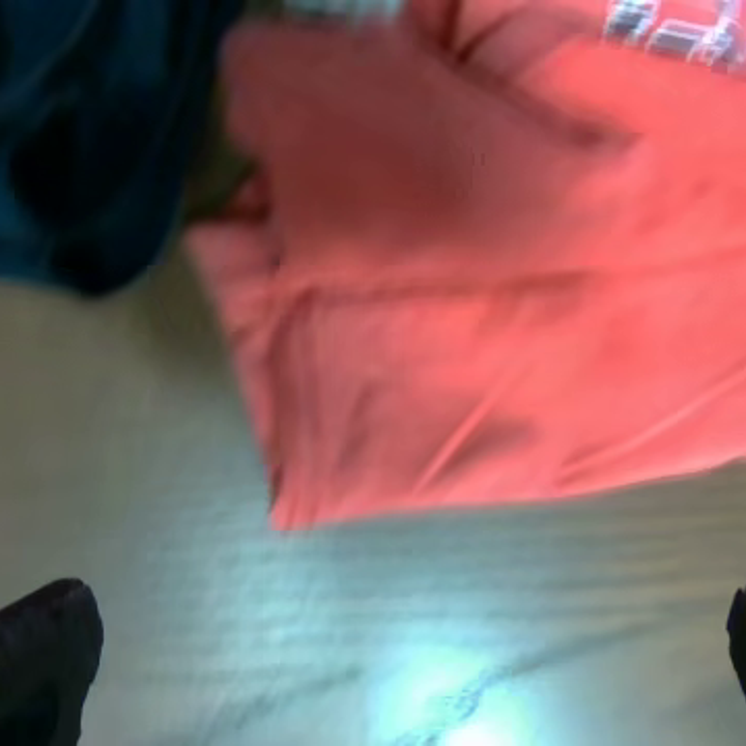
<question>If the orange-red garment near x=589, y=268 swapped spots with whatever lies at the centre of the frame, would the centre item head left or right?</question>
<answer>right</answer>
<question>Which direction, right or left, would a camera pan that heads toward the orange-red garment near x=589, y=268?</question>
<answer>right</answer>
